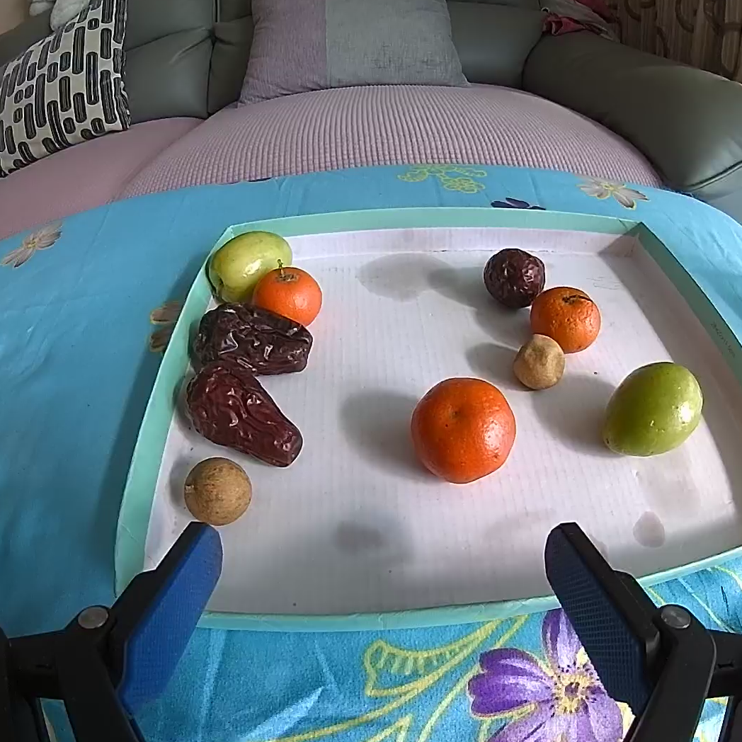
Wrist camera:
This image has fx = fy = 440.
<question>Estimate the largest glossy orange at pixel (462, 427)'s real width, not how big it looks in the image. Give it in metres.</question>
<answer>Approximately 0.038 m</answer>
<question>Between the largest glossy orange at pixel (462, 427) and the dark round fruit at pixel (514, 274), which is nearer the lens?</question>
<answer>The largest glossy orange</answer>
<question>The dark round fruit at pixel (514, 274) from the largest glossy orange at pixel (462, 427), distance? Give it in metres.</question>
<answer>Approximately 0.108 m</answer>
